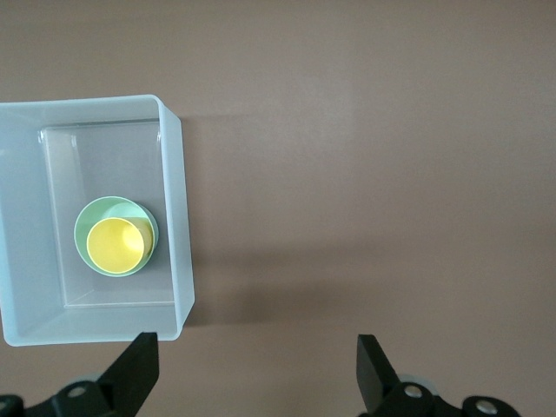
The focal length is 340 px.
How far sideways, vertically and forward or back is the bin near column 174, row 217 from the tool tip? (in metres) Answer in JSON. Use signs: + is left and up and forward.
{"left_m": 0.132, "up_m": 0.030, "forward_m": 0.287}
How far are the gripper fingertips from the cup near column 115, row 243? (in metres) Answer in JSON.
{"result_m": 0.389}
